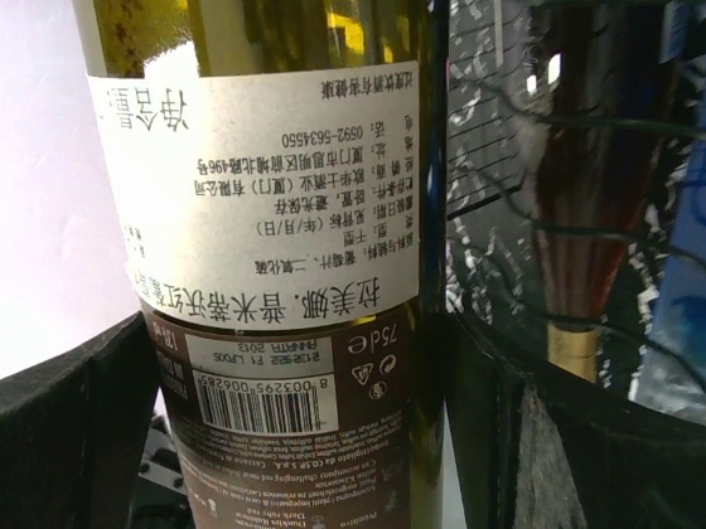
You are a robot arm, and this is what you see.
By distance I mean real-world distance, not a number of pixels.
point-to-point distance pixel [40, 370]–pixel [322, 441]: 55 millimetres.
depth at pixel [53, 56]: 661 millimetres.
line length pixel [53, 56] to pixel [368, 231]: 723 millimetres.
